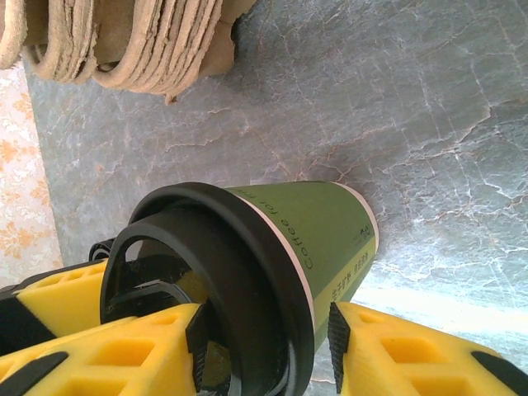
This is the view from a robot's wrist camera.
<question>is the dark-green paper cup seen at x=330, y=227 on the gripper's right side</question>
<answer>yes</answer>
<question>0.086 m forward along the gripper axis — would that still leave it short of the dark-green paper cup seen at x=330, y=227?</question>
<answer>no</answer>
